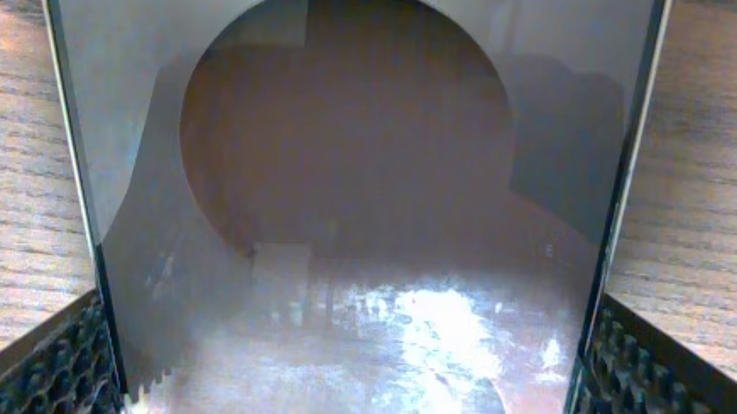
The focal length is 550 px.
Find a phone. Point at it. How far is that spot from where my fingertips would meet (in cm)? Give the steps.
Where the fingertips would meet: at (357, 323), depth ≈ 9.5 cm
Phone: at (355, 2), depth ≈ 6.9 cm
Forward = object depth - fingertip depth = 6.9 - 9.5 = -2.6 cm
Right of the fingertips ≈ 0.0 cm
Down from the fingertips ≈ -5.0 cm
Straight-line distance = √(forward² + right² + down²) = √((-2.6)² + 0.0² + (-5.0)²) = 5.6 cm
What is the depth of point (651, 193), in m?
0.088
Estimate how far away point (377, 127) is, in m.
0.075
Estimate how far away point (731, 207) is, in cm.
8.9
